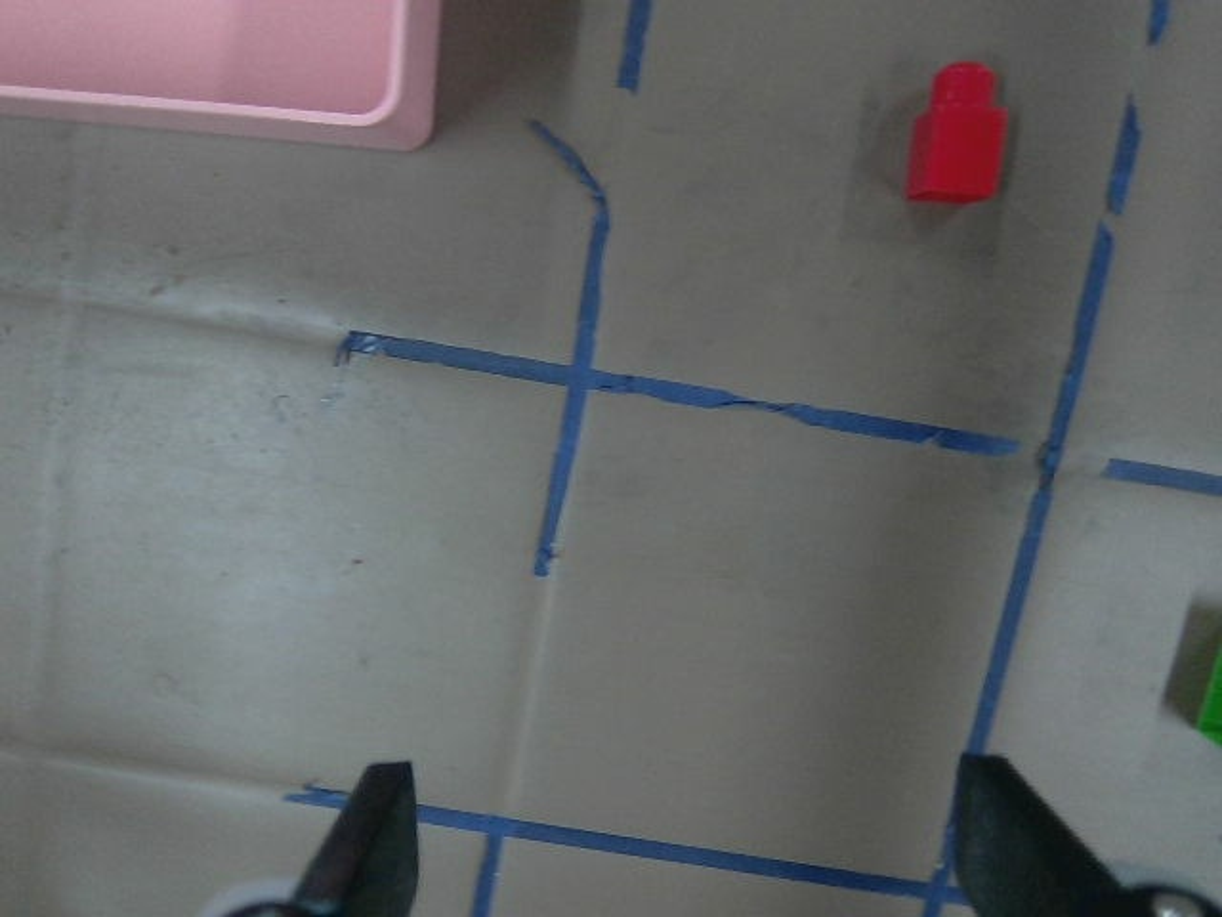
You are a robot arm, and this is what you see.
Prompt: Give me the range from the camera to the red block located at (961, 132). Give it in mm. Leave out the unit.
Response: 388

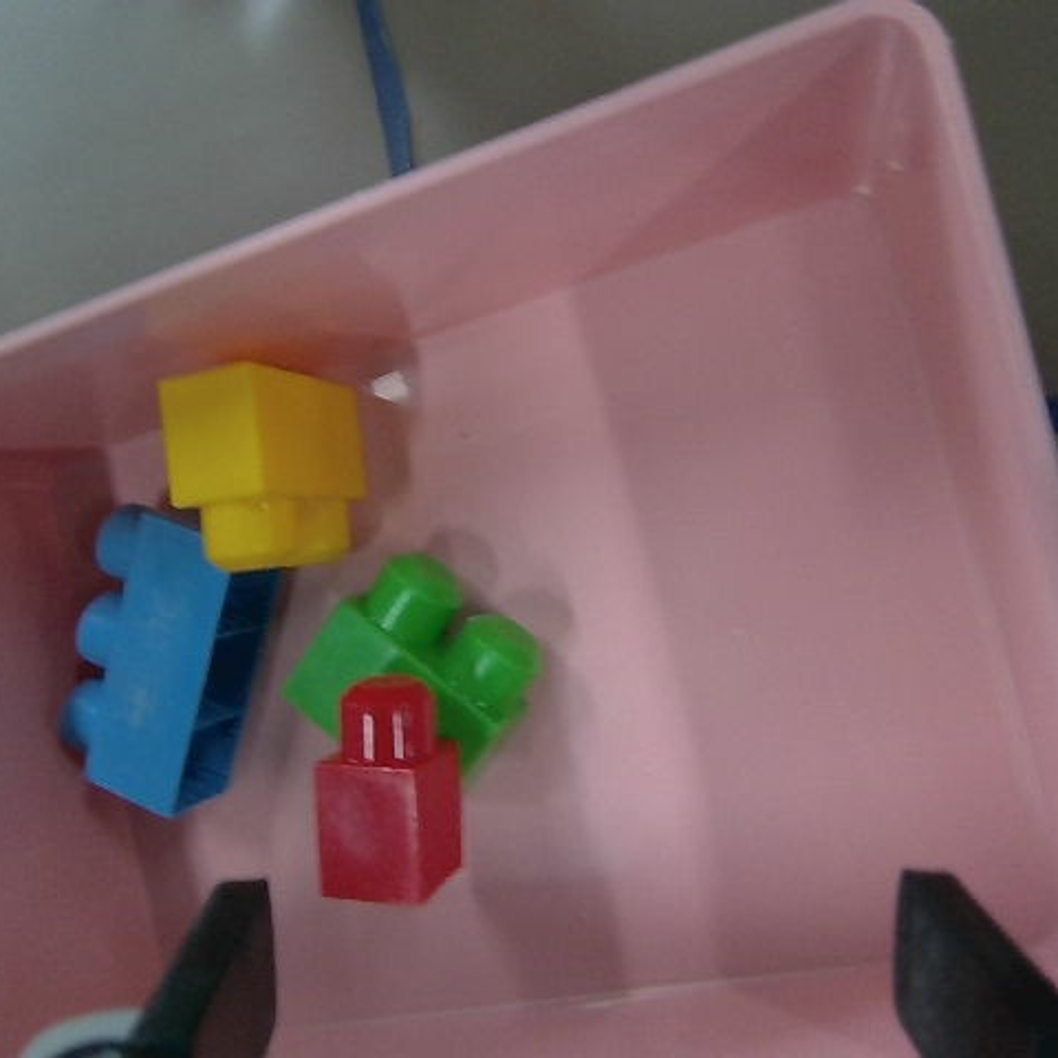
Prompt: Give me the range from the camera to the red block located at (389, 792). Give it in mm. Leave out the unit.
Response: 276

